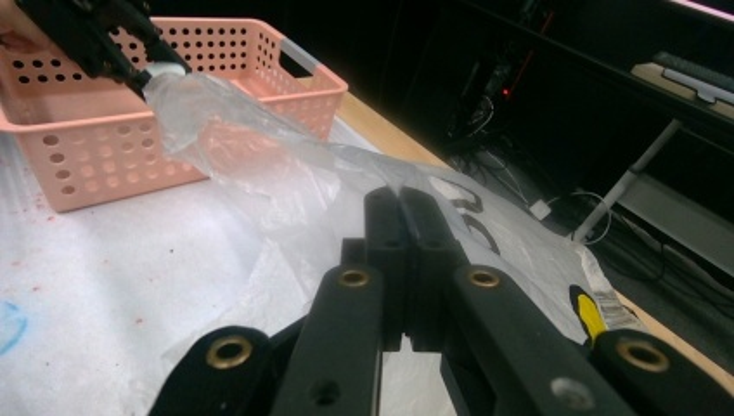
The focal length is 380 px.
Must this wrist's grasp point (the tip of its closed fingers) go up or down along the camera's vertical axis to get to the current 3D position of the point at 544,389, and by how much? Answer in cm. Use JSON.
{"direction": "down", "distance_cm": 1.7}

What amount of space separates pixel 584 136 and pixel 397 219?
68.61 inches

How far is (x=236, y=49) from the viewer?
19.93 inches

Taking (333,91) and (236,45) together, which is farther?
(236,45)

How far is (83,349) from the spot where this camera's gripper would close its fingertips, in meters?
0.23

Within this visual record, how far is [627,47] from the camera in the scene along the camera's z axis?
1.48 metres

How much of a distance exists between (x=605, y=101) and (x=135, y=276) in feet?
5.55

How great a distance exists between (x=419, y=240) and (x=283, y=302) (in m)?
0.22

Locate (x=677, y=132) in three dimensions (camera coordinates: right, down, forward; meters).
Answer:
(1.036, -0.249, 1.242)

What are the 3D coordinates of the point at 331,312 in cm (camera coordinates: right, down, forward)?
(-0.6, 1.7, 6.2)

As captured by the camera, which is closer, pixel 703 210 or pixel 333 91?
pixel 333 91

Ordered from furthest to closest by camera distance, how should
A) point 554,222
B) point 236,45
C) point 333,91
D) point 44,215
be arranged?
1. point 554,222
2. point 236,45
3. point 333,91
4. point 44,215

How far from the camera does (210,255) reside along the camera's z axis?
0.30 m

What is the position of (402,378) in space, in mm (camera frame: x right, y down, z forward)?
(24, 114, 250)

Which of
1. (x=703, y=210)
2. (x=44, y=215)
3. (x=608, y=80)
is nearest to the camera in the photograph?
(x=44, y=215)

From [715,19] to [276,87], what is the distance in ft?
4.39

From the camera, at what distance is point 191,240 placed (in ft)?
1.02

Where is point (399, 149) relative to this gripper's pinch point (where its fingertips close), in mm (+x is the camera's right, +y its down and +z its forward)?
(36, -86, 408)

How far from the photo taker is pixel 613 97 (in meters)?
1.43

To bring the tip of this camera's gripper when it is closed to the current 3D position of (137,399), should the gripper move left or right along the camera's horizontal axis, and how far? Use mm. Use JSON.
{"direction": "left", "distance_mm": 141}

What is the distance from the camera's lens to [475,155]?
77.29 inches

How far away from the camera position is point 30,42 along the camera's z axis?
0.31 m

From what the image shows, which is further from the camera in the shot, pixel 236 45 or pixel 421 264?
pixel 236 45

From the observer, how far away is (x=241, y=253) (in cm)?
31.1

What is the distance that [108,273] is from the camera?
271 millimetres

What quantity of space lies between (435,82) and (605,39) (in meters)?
0.74

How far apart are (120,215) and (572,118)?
1738 mm
